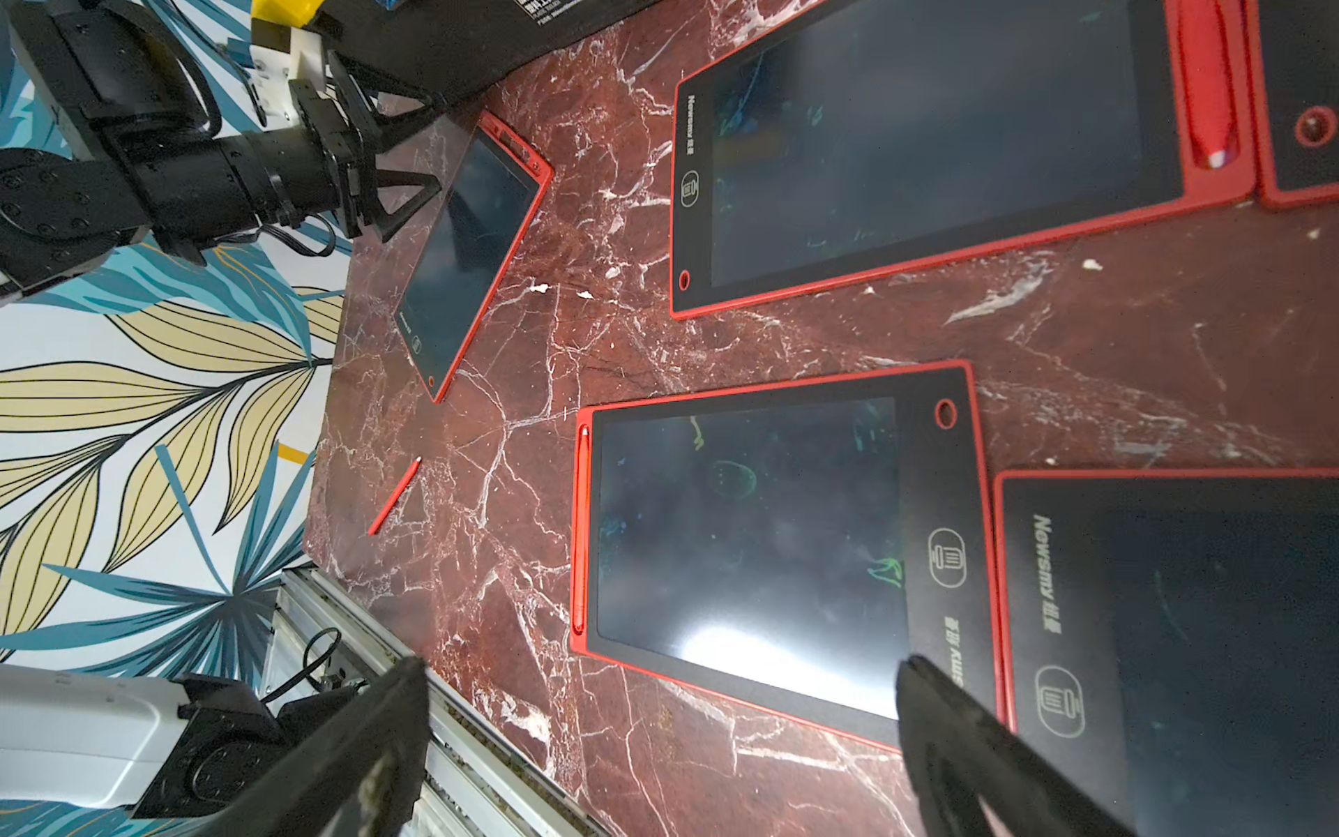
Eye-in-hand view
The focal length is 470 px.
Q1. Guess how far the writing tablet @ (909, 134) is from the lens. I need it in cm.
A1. Approximately 20.9 centimetres.

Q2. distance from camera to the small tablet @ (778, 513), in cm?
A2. It's roughly 22.5 centimetres from the lens.

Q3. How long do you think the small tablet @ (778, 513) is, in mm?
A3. It's about 222 millimetres long.

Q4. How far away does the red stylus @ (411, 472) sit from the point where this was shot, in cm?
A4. It's 45.0 centimetres away.

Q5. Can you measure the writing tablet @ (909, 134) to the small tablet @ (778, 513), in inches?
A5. That's roughly 6.7 inches.

